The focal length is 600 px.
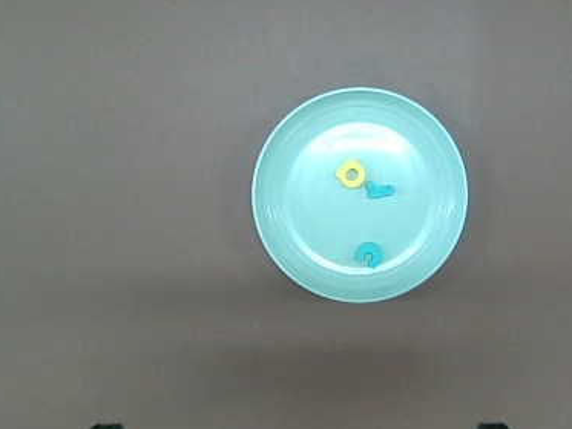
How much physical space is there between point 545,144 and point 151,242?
39.0 centimetres

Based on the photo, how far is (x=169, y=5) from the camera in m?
0.567

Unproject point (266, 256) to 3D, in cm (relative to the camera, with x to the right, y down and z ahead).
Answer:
(-1.8, 4.1, 57.7)

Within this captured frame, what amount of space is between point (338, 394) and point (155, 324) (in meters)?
0.191

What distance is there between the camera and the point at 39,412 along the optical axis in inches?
23.93

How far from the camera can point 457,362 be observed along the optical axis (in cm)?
56.9

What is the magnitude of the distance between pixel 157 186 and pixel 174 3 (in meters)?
0.172

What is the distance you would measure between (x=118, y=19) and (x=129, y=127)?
0.102 meters

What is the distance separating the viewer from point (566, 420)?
565 millimetres

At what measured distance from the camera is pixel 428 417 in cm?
57.6

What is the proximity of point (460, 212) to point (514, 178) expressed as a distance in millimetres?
69

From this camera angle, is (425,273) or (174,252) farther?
(174,252)

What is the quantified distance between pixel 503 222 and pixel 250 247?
0.803 ft

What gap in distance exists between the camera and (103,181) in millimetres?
585

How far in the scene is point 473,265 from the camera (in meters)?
0.561

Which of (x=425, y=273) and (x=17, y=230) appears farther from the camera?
(x=17, y=230)

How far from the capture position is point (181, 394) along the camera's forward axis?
0.594m

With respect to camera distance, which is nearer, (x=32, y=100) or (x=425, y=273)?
(x=425, y=273)

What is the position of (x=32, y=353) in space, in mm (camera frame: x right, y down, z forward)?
(-246, 136, 604)

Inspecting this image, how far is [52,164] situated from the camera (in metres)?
0.588

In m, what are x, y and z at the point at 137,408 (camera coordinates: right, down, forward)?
(-0.145, 0.191, 0.599)
